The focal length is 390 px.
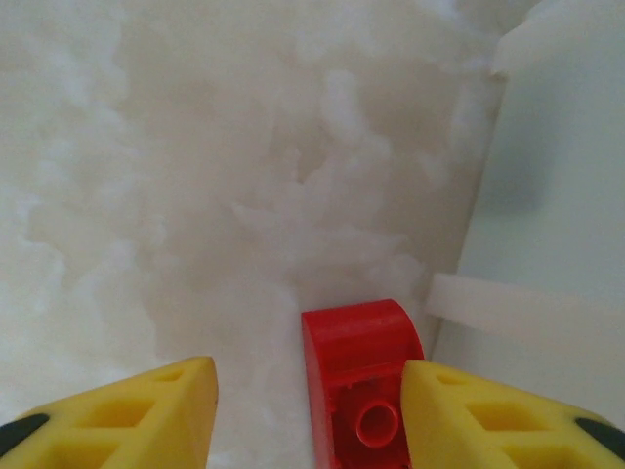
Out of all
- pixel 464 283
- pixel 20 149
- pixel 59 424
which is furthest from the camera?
pixel 464 283

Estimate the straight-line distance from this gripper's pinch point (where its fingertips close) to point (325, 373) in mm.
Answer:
14

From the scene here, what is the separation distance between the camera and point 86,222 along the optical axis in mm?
110

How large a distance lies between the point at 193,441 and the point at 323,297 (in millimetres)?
62

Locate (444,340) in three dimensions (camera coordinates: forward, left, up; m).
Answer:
(0.136, -0.049, -0.036)

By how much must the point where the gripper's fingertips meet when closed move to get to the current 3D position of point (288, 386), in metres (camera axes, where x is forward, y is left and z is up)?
(0.031, 0.006, -0.014)

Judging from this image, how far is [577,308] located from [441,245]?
0.180ft

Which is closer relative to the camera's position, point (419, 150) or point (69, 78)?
point (69, 78)

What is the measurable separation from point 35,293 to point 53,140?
43 millimetres

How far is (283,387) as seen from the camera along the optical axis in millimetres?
124

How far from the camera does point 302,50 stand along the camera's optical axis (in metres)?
0.13

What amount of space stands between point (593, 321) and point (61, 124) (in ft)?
0.47

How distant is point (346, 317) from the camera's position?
11.8 cm

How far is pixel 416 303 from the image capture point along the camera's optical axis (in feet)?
0.45

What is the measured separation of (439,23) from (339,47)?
41 mm

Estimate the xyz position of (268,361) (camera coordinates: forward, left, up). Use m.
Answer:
(0.123, 0.012, -0.039)

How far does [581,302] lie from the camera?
0.09 m

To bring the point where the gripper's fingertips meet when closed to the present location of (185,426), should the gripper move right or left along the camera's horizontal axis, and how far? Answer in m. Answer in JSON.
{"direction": "left", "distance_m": 0.024}

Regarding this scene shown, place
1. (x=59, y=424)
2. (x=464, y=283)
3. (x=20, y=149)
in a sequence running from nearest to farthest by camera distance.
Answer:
(x=59, y=424), (x=20, y=149), (x=464, y=283)

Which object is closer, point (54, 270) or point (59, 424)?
point (59, 424)

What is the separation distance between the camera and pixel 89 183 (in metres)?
0.11

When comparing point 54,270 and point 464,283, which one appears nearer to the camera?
point 54,270

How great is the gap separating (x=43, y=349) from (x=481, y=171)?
0.15 meters

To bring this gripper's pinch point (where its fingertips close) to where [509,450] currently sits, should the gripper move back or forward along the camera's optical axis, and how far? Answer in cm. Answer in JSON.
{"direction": "back", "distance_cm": 3.6}

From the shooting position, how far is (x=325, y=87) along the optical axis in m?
0.13

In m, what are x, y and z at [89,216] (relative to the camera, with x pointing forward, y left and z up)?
(0.110, 0.062, 0.006)

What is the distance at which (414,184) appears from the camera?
0.14m
